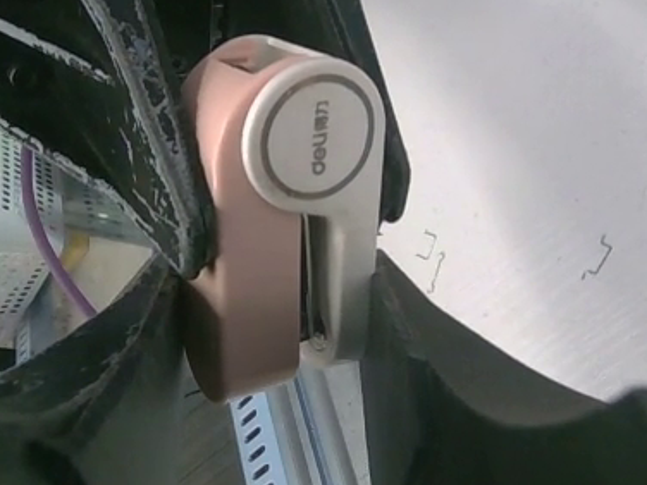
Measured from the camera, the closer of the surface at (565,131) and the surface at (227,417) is the surface at (565,131).
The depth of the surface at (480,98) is 13 in.
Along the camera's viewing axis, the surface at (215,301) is 4 in out.
